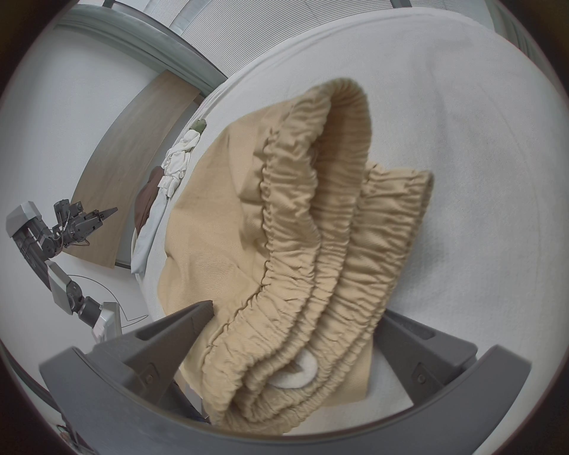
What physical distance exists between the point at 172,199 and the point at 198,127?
26.9 cm

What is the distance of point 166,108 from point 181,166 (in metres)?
1.002

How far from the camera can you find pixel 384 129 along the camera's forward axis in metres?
0.086

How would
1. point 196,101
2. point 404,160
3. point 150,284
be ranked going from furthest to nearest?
point 196,101 → point 150,284 → point 404,160

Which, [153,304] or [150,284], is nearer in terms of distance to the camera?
[153,304]

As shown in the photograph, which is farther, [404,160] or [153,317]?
[153,317]

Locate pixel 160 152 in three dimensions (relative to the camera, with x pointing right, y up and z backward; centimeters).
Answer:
(-85.7, 52.5, -82.1)

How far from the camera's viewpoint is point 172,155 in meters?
0.398

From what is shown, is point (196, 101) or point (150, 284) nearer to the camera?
point (150, 284)

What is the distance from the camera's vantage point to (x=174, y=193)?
38.1cm

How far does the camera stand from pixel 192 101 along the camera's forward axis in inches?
37.82

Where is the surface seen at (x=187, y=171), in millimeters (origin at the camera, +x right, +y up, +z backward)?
(-266, 156, -364)

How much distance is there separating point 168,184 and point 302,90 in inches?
17.51

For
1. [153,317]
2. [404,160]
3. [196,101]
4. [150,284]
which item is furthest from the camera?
[196,101]

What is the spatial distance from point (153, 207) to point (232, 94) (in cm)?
48.0

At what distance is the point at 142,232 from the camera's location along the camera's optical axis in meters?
0.426

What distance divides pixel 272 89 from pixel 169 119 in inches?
44.74

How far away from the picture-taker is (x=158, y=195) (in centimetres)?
43.4

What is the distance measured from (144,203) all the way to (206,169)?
565mm

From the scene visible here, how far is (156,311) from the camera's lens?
9.54 inches

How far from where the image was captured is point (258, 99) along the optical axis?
24.7 cm

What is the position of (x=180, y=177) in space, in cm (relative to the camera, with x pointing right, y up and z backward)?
(-29.5, 14.5, -37.2)

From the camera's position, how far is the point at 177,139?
803mm
